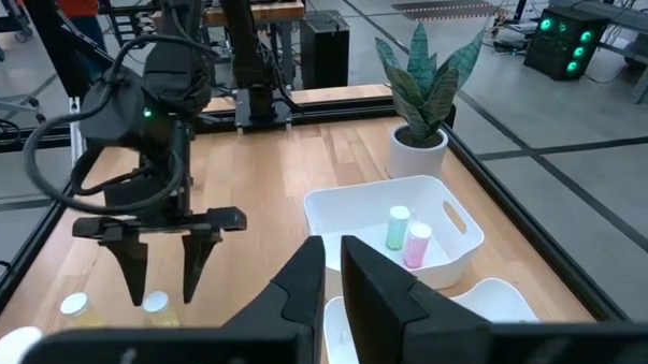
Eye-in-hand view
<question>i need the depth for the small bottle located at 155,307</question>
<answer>0.360 m</answer>
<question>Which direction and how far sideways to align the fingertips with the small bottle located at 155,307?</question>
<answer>0.162 m left</answer>
